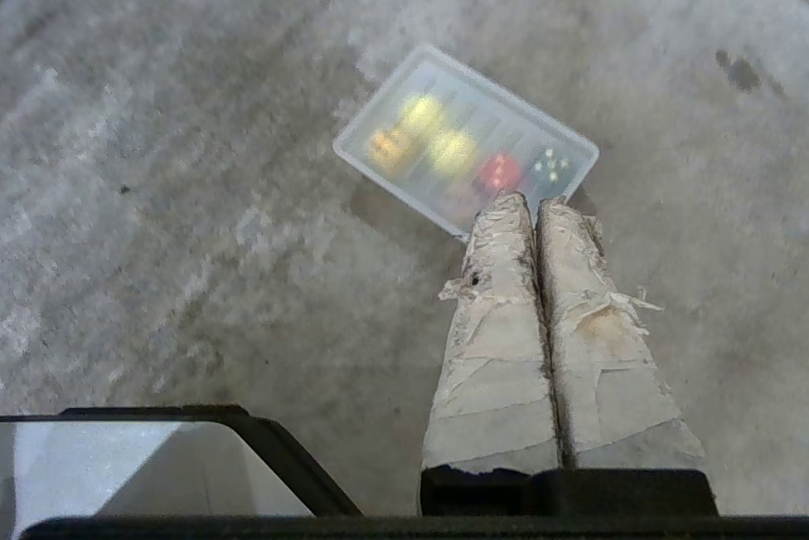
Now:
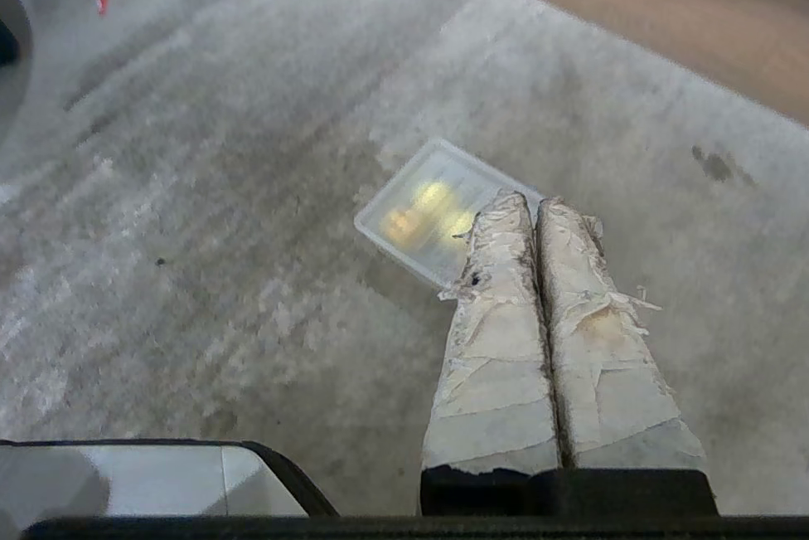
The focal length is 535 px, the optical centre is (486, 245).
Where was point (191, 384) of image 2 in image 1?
[171, 323]
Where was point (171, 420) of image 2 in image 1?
[155, 361]
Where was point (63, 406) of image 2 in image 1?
[40, 347]
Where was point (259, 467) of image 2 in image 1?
[236, 443]
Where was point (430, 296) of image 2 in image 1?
[421, 226]
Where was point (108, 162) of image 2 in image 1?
[51, 72]
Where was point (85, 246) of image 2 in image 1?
[40, 172]
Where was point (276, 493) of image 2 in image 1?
[256, 469]
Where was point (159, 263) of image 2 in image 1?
[123, 191]
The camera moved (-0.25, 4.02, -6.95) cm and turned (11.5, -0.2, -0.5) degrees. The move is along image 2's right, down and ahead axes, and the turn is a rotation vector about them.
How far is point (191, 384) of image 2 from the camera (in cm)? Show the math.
Match in image 1: (171, 323)
Lens distortion: small
With the camera's turn undone = (171, 323) rotated by (-11.5, 0.2, 0.5) degrees = (156, 434)
Disparity in y = 434 − 384 = 50 px
Pixels from centre = 434 − 245 = 189 px
Depth = (focal length × move down − pixels from centre × move ahead) / disparity = (535 × 4.02 − 189 × (-6.95)) / 50 = (2150.7 − (-1313.55)) / 50 = 3464.25 / 50 = 69.3 cm
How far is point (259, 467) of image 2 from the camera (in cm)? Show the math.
Match in image 1: (236, 443)
Lens distortion: small
With the camera's turn undone = (236, 443) rotated by (-11.5, 0.2, 0.5) degrees = (210, 574)
Disparity in y = 574 − 467 = 107 px
Pixels from centre = 574 − 245 = 329 px
Depth = (focal length × move down − pixels from centre × move ahead) / disparity = (535 × 4.02 − 329 × (-6.95)) / 107 = (2150.7 − (-2286.55)) / 107 = 4437.25 / 107 = 41.5 cm
